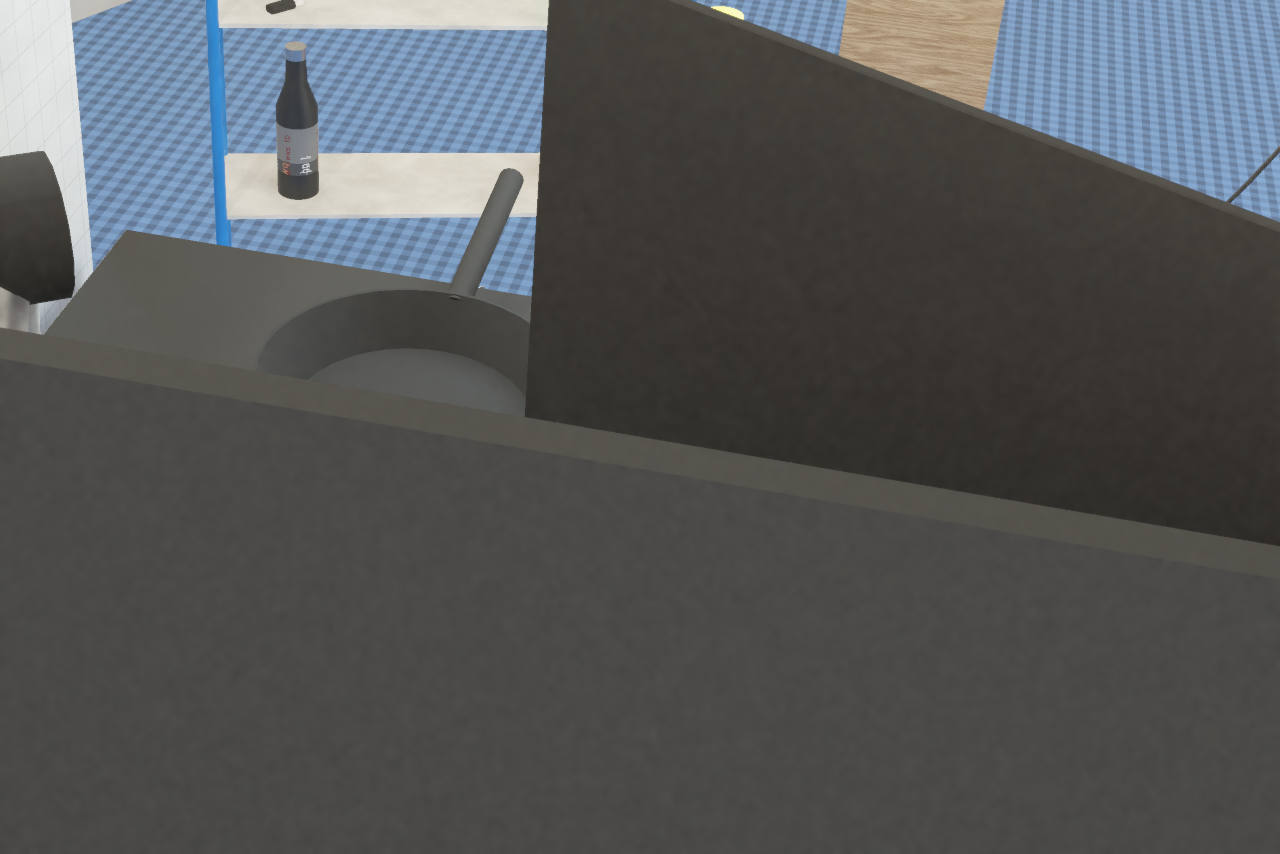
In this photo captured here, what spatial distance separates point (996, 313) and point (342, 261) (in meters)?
2.562

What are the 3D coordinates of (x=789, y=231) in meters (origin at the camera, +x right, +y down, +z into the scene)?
(0.077, -0.100, 1.051)

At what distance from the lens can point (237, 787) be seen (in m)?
0.897

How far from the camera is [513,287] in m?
3.431

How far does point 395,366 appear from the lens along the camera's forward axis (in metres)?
1.639

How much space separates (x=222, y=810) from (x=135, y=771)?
0.042 m

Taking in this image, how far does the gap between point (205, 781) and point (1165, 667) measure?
414mm

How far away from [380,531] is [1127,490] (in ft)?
1.275

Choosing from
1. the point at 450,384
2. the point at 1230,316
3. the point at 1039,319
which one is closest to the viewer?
the point at 1230,316

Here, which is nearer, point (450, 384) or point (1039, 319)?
point (1039, 319)

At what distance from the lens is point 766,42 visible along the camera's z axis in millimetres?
1008

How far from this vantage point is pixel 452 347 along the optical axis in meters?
1.660

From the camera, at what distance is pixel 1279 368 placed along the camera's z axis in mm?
914

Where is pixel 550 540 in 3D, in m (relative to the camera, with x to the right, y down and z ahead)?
(-0.034, 0.044, 0.787)

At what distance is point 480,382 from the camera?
5.348 ft

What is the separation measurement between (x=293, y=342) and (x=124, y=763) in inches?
29.06

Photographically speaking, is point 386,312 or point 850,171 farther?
point 386,312

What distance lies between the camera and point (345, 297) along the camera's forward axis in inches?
64.59

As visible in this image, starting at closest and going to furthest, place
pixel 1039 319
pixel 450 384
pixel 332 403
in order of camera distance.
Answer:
pixel 332 403 → pixel 1039 319 → pixel 450 384

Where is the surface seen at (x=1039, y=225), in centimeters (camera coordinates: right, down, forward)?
(18.7, -9.4, 95.8)

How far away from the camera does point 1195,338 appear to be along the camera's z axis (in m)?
0.933

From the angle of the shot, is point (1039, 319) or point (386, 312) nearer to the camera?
point (1039, 319)

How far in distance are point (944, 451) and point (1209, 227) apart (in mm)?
202
